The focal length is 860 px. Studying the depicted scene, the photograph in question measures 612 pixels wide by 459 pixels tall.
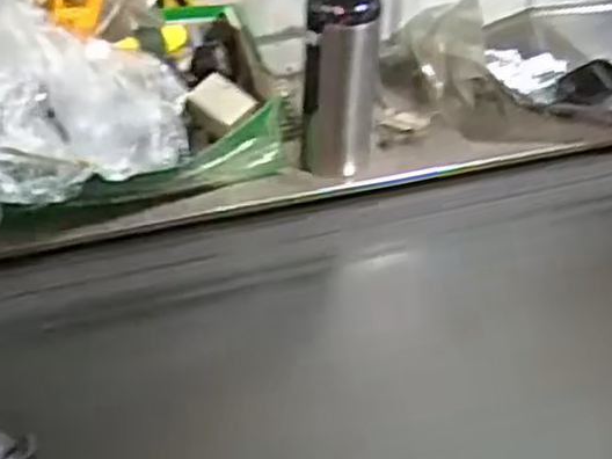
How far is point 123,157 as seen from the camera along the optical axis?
0.754 meters

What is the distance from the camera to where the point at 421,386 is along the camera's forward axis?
127.1cm

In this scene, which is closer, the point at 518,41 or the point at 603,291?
the point at 518,41

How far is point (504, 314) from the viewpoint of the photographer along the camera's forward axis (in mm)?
1276

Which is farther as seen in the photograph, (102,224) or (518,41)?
(518,41)

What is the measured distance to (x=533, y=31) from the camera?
3.705 feet

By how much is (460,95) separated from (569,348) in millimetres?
533

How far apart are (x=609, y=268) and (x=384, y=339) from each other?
36.9 centimetres

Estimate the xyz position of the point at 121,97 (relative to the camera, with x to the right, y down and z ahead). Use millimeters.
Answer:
(-160, -114, 764)

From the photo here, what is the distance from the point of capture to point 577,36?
3.550ft

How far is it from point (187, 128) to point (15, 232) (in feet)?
0.639

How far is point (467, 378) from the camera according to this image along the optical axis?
1276 mm

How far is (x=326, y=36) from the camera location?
828mm

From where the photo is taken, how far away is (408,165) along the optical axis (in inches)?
39.25

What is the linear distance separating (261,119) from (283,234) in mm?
321

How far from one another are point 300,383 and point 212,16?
53.3 centimetres

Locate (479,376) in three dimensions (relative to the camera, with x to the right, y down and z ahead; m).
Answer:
(0.263, 0.222, 1.280)

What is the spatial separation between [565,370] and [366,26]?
2.397ft

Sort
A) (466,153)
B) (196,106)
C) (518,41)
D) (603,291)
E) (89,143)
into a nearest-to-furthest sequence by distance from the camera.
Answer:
1. (89,143)
2. (196,106)
3. (466,153)
4. (518,41)
5. (603,291)

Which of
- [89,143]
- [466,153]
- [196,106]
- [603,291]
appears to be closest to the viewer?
[89,143]

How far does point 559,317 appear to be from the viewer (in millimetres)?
1294

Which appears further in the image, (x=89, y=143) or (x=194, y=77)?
(x=194, y=77)

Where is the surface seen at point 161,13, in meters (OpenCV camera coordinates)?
(-0.150, -0.224, 0.919)
